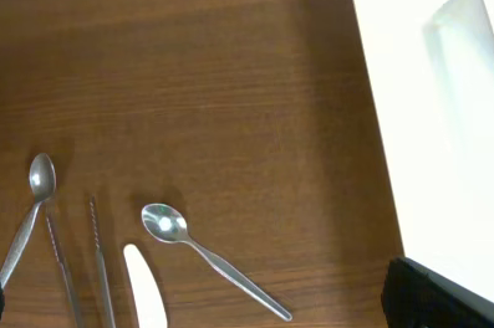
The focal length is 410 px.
Operator: Estimate depth: the small spoon at (40, 173). Use mm. Answer in JSON.
Robot: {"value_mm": 354}
Operator: Estimate depth: the utensil at (162, 219). Use mm. Answer in JSON.
Robot: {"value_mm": 331}
Operator: how far left-right is the small spoon at (40, 173) relative to the hand
Use mm. Answer in JSON. Positive means right.
Robot: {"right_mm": -137}
Operator: Check whether the utensil at (162, 219) lies right of the TCP. Answer in JSON.
Robot: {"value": false}
